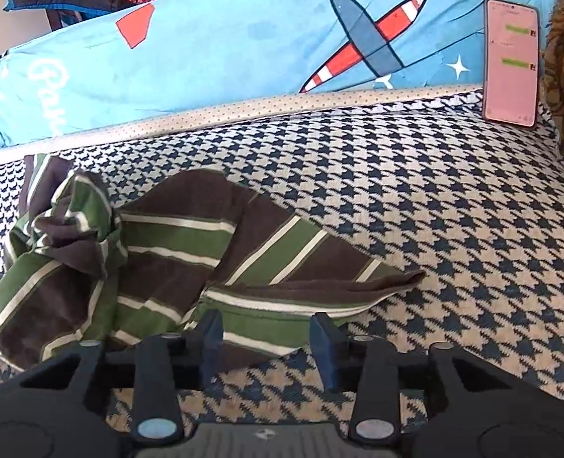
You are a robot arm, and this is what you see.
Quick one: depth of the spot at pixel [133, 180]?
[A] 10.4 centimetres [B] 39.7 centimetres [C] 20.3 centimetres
B
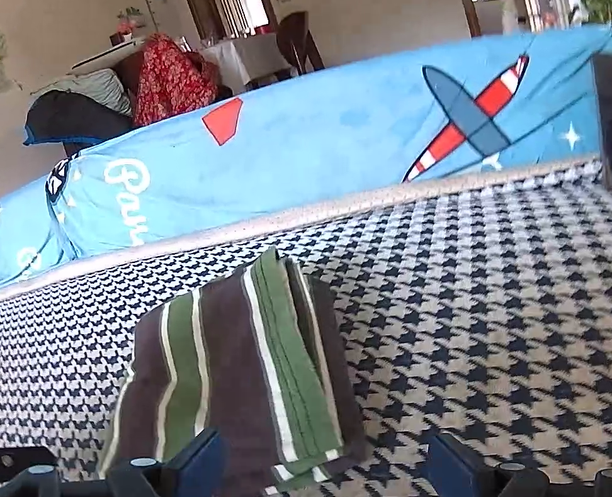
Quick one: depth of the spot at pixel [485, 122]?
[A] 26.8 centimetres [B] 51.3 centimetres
B
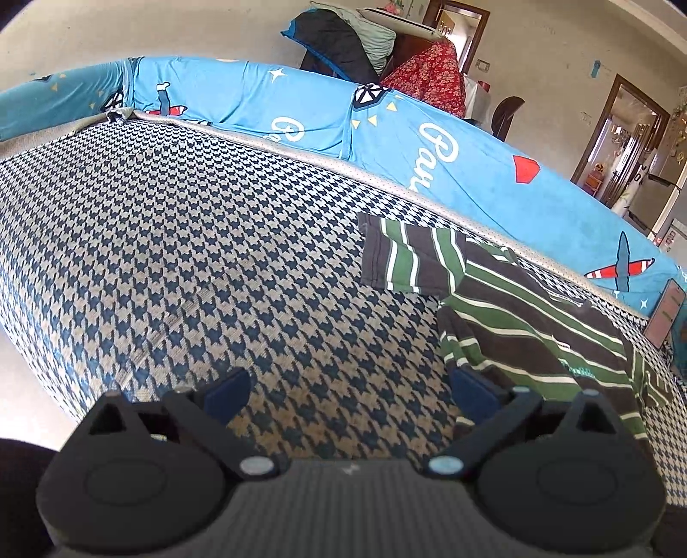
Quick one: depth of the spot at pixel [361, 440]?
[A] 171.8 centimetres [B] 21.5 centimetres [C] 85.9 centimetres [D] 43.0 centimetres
B
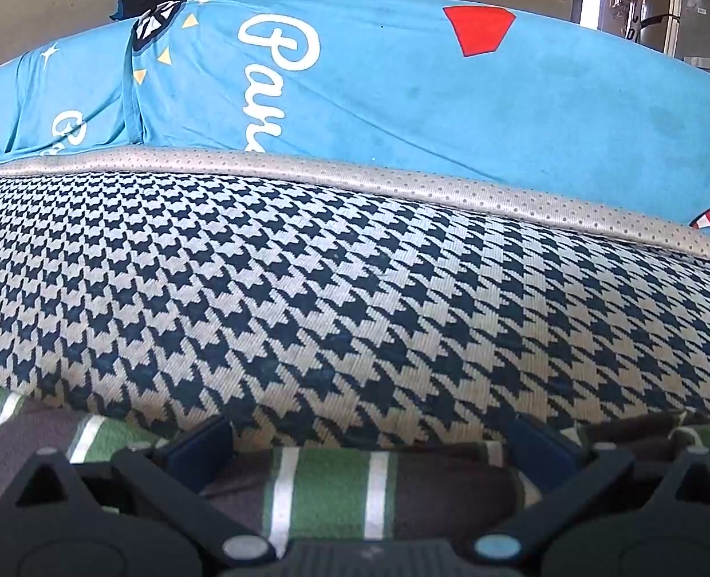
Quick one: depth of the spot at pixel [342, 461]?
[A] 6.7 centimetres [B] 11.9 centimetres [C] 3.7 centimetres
B
